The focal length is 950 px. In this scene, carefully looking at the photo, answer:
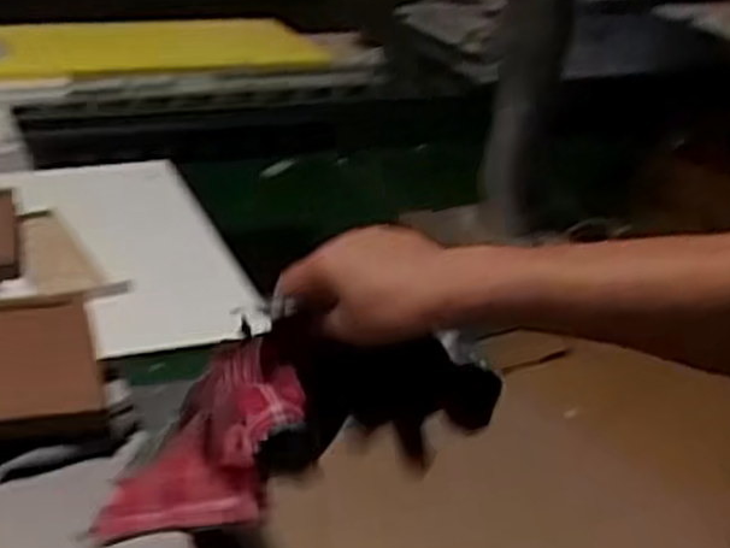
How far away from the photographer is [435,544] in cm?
234.2

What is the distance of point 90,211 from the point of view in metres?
1.239

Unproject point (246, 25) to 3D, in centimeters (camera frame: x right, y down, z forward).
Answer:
(-26.2, -54.3, 206.3)

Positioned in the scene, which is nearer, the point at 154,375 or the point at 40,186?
the point at 154,375

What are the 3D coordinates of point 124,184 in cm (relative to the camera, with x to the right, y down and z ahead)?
(-34.5, -12.8, 132.8)

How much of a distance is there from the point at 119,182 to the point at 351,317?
851 millimetres

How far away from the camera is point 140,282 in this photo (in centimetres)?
112.0

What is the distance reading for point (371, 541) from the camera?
2.276m

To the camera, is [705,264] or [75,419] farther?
[75,419]

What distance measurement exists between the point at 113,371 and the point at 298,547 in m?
1.346

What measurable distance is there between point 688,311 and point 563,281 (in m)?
0.062

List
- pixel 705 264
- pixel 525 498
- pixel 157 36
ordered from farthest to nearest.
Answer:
pixel 525 498 → pixel 157 36 → pixel 705 264

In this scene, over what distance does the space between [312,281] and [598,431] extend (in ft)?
5.974

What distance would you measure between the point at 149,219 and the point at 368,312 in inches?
29.92

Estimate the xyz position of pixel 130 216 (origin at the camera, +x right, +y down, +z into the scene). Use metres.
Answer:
(-0.319, -0.079, 1.262)

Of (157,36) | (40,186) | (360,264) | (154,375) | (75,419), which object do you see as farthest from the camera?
(157,36)

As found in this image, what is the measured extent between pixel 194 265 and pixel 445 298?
0.692 m

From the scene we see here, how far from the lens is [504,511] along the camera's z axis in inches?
92.38

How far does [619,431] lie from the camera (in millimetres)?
2305

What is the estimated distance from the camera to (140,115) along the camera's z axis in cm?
262.4

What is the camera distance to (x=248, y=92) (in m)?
2.889

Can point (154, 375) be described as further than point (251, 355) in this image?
Yes

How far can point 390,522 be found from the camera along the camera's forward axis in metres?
2.272
